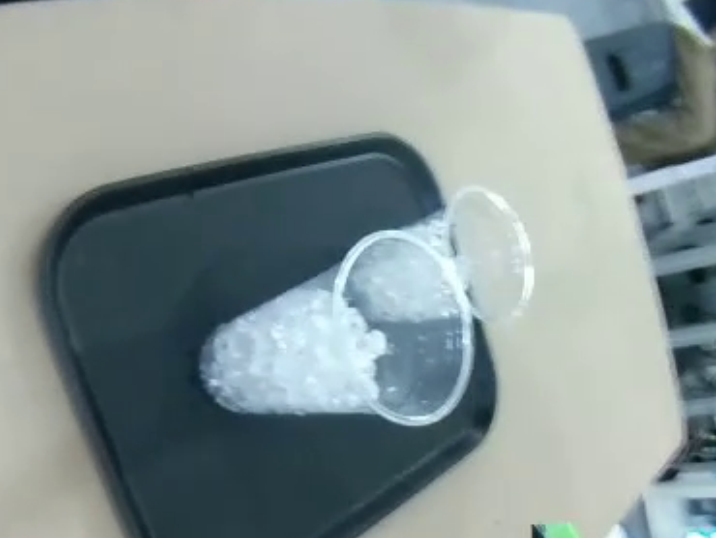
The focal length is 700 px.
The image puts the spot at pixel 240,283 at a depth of 17.8 in.
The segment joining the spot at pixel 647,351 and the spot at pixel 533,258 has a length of 11.3 in.
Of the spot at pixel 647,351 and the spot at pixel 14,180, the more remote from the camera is the spot at pixel 647,351.
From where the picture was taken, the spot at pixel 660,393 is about 34.8 in away.
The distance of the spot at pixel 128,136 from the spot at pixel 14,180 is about 3.2 in.
